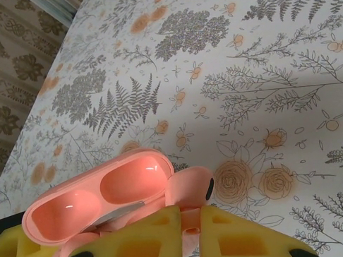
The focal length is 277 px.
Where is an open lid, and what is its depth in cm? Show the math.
Pixel: (100, 196)
Opposite edges: (24, 231), (170, 162)
Apparent span = √((170 − 24)² + (231 − 162)²) = 161 px
True span ≈ 6.0 cm
Depth = focal length × true span / apparent span = 277 × 6.0 / 161 = 10.3 cm
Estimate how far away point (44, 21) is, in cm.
70.2
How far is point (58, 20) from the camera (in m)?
0.730
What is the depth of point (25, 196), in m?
0.453
